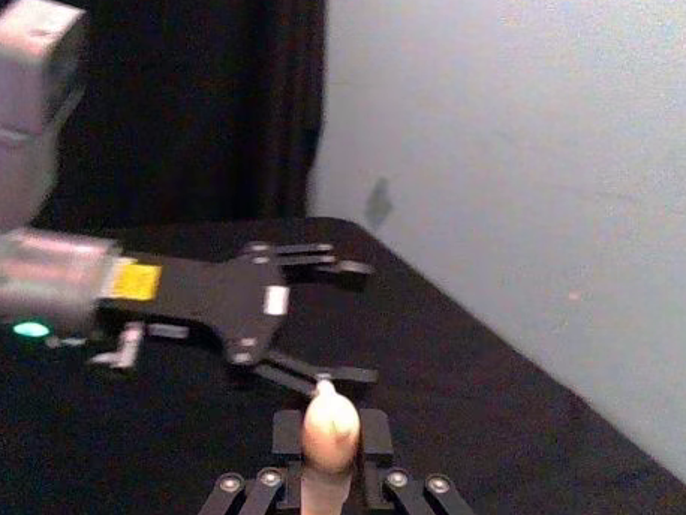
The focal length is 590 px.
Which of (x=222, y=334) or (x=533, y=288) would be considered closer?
(x=222, y=334)

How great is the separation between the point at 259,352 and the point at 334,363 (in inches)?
8.94

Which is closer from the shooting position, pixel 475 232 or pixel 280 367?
pixel 280 367

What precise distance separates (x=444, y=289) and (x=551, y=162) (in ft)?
0.693

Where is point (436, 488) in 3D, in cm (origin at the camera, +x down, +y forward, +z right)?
(5.1, 13.3, 2.1)

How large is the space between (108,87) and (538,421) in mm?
707

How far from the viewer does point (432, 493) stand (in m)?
0.132

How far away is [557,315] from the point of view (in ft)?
1.727

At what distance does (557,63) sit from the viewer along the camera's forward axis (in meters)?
0.497

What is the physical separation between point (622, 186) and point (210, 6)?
645 mm

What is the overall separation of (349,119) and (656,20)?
48.4 centimetres

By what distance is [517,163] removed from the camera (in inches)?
21.72

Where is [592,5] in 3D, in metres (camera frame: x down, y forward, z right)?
(-0.194, 0.459, 0.191)

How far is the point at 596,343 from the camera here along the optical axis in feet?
1.611

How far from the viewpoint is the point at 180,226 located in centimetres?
80.2

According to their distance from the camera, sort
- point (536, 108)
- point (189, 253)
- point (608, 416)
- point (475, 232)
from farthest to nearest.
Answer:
point (189, 253), point (475, 232), point (536, 108), point (608, 416)

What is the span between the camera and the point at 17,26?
0.671 feet

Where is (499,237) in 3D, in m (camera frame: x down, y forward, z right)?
(-0.020, 0.586, 0.152)

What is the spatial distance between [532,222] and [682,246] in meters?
0.143

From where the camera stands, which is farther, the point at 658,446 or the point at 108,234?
the point at 108,234

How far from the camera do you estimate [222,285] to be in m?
0.323

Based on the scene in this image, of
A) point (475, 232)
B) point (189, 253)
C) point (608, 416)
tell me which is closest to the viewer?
point (608, 416)

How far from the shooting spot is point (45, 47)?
0.204 m
